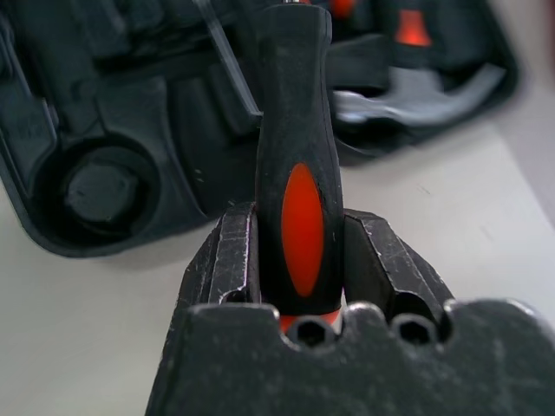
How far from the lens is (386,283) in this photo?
6.5cm

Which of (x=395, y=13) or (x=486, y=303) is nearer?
(x=486, y=303)

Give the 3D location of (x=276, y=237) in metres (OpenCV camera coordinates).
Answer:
(0.001, 0.008, 0.090)

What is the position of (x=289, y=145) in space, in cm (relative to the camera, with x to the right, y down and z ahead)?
(0.4, -1.6, 9.3)

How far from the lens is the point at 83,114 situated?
0.160 metres

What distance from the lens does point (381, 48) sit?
0.635 ft

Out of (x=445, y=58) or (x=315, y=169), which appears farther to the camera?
(x=445, y=58)

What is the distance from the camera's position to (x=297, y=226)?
0.089 metres

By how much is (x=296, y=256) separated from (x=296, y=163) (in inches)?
0.96

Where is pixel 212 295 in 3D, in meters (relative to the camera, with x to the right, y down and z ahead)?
(-0.011, 0.016, 0.061)

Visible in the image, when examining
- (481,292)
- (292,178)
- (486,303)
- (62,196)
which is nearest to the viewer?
(486,303)

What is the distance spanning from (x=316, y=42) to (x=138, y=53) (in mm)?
114

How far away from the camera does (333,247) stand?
91 mm

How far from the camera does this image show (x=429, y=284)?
65mm

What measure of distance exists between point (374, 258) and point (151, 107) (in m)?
0.136

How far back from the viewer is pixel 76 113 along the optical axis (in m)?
0.160

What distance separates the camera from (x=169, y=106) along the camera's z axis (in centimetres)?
16.8

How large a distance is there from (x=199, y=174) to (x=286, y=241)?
0.285 feet

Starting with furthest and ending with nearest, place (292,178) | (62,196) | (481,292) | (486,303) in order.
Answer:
(481,292)
(62,196)
(292,178)
(486,303)

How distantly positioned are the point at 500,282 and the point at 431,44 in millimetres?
142

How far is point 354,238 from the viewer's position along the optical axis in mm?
85

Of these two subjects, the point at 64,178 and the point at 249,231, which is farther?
the point at 64,178

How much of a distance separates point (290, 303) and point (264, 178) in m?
0.034
